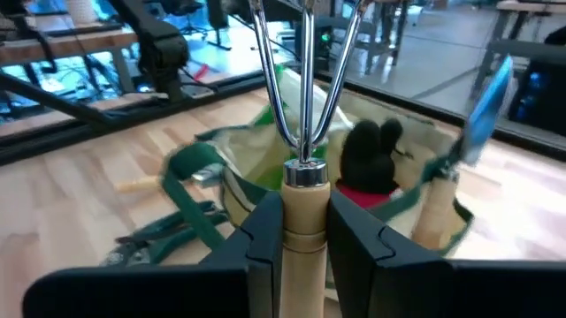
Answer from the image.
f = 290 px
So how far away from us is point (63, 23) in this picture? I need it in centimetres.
142.7 cm
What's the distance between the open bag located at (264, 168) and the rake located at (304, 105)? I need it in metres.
0.179 m
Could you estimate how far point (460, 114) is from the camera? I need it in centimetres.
54.0 cm
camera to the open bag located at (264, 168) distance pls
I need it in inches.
10.8 in
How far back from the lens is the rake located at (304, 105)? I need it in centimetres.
9.8 cm
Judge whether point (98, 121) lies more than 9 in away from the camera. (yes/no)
yes
